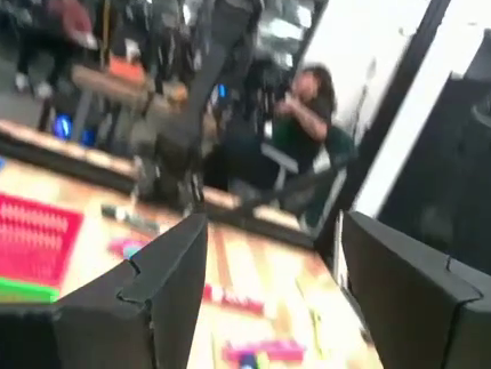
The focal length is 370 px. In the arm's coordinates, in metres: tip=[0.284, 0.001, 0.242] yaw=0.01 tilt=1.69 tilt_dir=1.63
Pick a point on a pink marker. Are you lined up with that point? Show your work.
Pink marker: pixel (283, 351)
Going straight down, the gripper lands: below the picture
Error right in the picture ≈ 0.124 m
Error up in the picture ≈ 0.291 m
Picture right, in the arm's axes = (cos(yaw), sin(yaw)) = (cos(0.01), sin(0.01)) = (1.000, 0.010)
Picture up, in the arm's axes = (-sin(yaw), cos(yaw)) = (-0.010, 1.000)
Move = error right × picture right + error up × picture up = 0.124 × (1.000, 0.010) + 0.291 × (-0.010, 1.000) = (0.121, 0.292) m
Goal = tip + move = (0.284, 0.001) + (0.121, 0.292) = (0.405, 0.293) m
Distance to move = √(0.121² + 0.292²) = 0.316 m
Lined up (within 0.02 m)? 0.316 ≥ 0.02, so no
